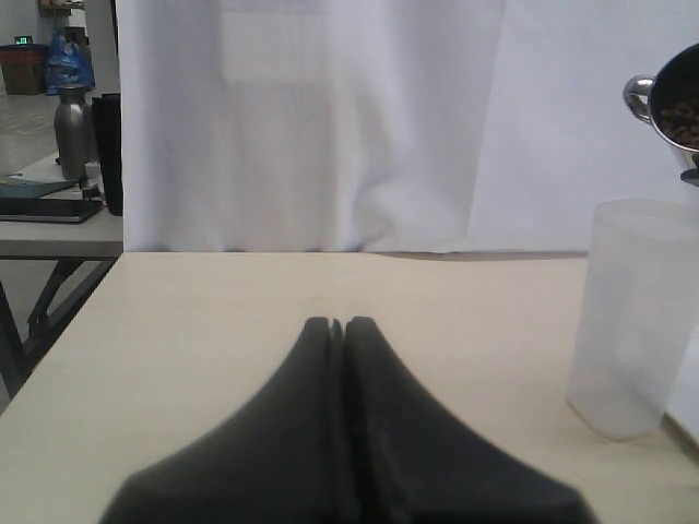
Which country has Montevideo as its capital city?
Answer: Uruguay
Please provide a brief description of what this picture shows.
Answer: The picture shows a gripper above a mostly empty pale tabletop, with a white sheet hanging behind it, a translucent container on the right beneath a tilted metal vessel holding small brown pieces, and assorted items on another table in the left background.
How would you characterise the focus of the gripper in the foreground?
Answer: Blurred and out of focus
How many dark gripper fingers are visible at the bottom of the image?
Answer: Two dark gripper fingers are visible.
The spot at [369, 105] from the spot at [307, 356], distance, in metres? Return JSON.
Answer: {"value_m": 0.534}
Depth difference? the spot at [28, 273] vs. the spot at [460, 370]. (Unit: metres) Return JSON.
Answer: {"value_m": 0.319}
